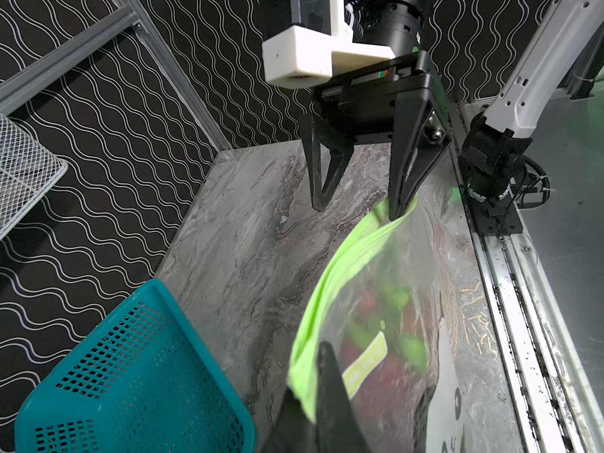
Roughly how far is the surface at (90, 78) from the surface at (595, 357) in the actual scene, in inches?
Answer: 39.4
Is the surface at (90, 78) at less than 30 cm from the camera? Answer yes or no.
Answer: No
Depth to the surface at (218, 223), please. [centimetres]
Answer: 71.3
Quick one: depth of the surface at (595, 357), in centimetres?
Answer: 31.2
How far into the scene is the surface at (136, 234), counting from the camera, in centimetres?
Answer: 66.5
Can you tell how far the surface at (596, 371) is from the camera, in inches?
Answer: 12.1
